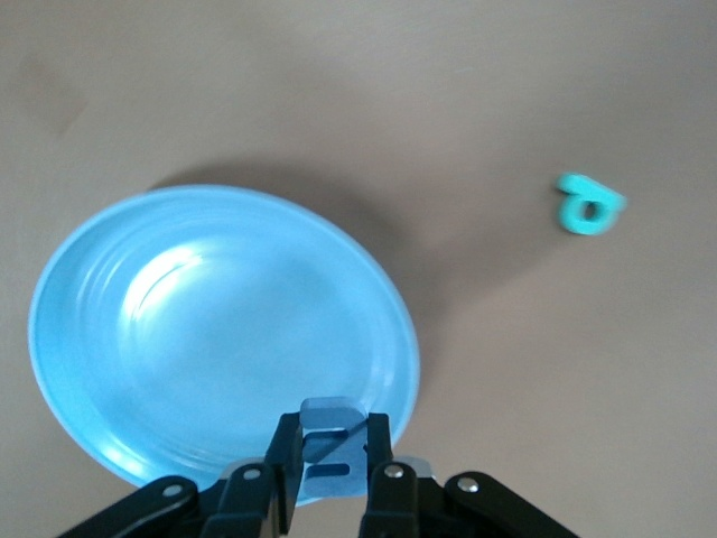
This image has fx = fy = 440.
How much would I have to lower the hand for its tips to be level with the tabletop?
The drop is 84 millimeters.

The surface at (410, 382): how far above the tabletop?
It's 22 millimeters up.

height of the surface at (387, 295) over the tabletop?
It's 19 millimeters up.

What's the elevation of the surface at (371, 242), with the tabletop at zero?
It's 0 millimeters up.

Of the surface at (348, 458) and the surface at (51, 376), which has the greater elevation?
The surface at (348, 458) is higher.

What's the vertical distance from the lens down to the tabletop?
The camera is at 212 millimeters.

